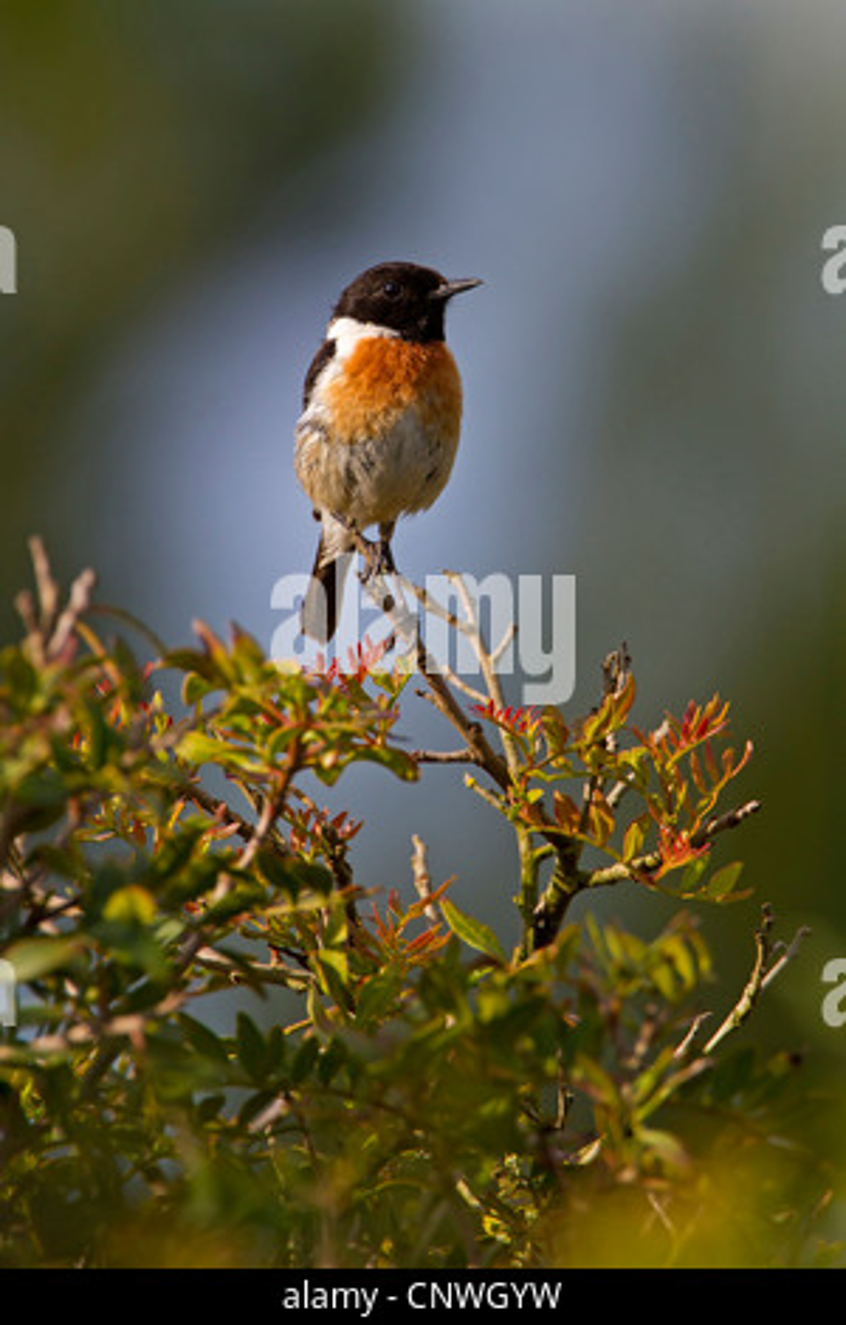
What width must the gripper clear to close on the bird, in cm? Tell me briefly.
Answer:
I'd say 4.9 cm.
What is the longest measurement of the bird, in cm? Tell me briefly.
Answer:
Around 12.0 cm long.
